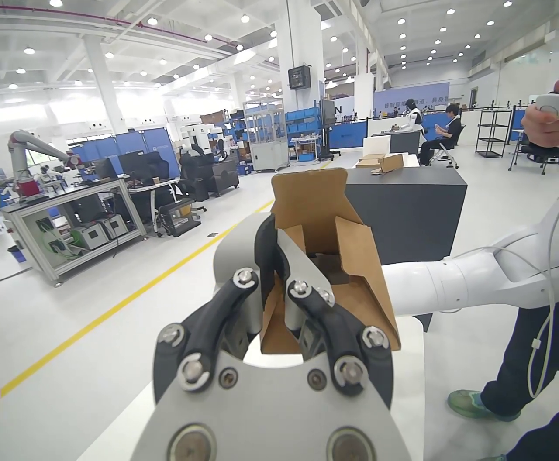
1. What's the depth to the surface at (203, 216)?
approximately 3.68 m
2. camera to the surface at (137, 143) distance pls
approximately 5.71 m
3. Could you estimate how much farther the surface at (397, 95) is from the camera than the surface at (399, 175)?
approximately 5.08 m
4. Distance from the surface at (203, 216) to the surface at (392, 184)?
approximately 3.26 m
